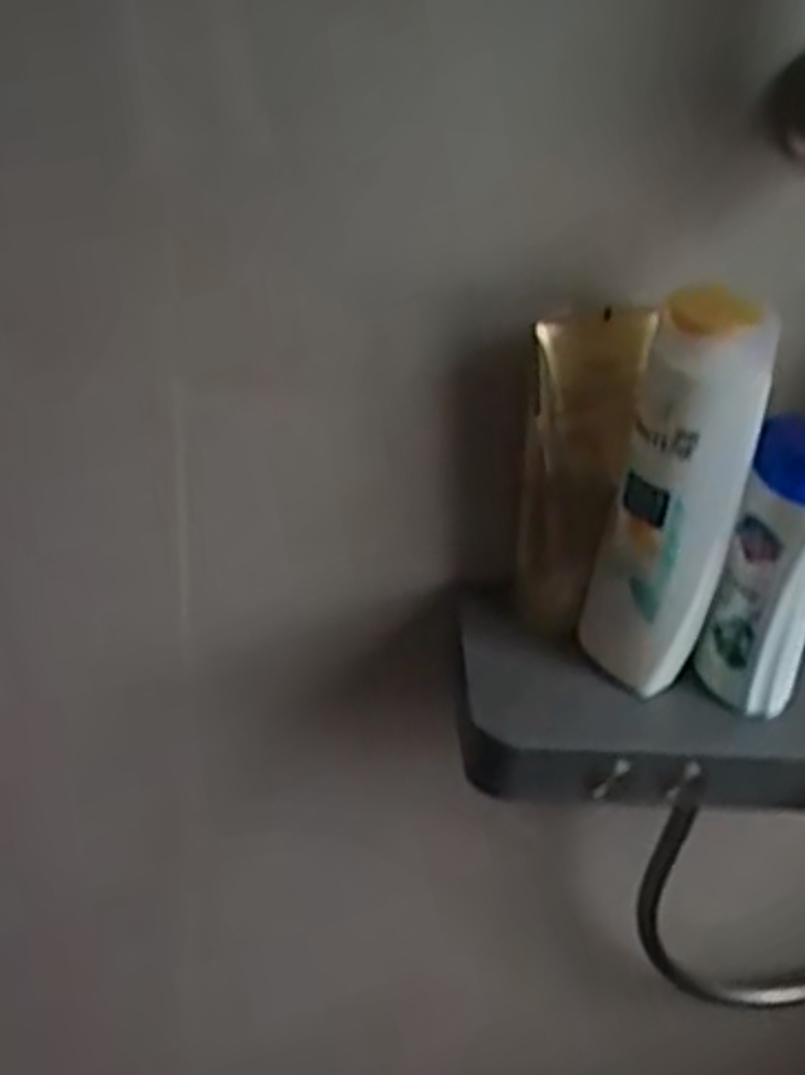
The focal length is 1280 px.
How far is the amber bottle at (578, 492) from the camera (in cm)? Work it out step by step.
Edge pixels: (612, 305), (538, 633)
Actual span ≈ 17.5 cm
Span in pixels = sqrt((612 - 538)^2 + (633 - 305)^2) = 336 px
Distance = focal length * actual span / span in pixels = 1280 * 17.5 / 336 = 66.7 cm
